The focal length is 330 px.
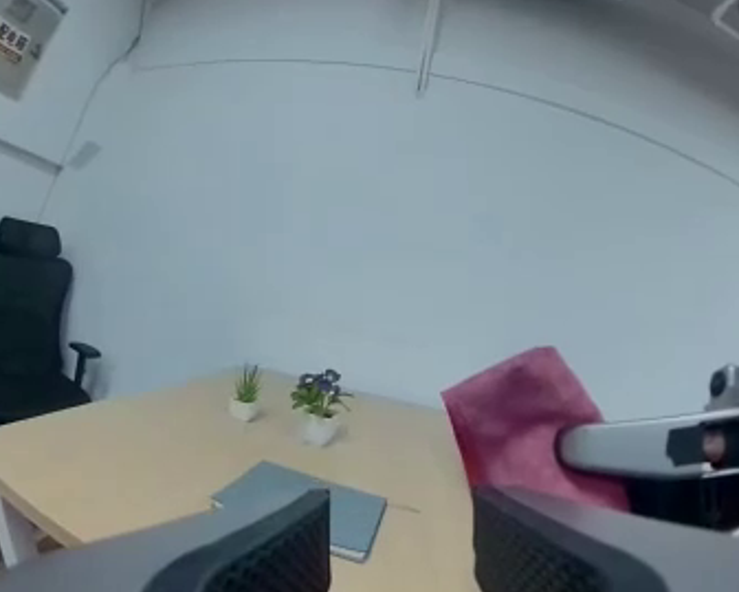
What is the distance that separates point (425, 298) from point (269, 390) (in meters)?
0.667

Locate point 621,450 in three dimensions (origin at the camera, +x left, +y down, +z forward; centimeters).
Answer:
(-12.9, 7.8, 13.1)

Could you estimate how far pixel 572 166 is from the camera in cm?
122.8

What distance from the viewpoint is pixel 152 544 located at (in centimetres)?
6.1

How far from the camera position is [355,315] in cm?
130.5

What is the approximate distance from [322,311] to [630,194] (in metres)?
1.433

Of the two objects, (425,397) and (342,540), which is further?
(425,397)

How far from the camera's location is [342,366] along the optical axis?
129.1cm

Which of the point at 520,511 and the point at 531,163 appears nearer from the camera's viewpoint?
the point at 520,511

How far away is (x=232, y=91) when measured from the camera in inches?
59.71

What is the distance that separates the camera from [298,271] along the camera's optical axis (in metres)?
1.361

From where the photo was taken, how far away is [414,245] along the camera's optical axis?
129.8 cm

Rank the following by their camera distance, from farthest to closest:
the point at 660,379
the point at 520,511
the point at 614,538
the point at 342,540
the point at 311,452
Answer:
1. the point at 660,379
2. the point at 311,452
3. the point at 342,540
4. the point at 520,511
5. the point at 614,538

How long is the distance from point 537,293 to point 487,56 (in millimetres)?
1148

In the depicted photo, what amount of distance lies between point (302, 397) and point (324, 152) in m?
1.124

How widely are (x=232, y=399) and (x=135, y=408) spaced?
0.694 feet

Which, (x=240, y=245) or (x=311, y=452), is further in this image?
(x=240, y=245)

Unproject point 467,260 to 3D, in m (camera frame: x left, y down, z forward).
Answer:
(-0.384, -0.142, 1.260)

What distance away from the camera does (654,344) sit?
109.0 cm

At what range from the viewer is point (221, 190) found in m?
1.461

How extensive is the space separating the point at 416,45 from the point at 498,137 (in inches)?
24.77

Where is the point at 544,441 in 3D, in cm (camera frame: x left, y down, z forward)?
(-9.8, 8.2, 16.0)

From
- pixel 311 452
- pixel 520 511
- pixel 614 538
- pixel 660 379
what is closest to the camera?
pixel 614 538
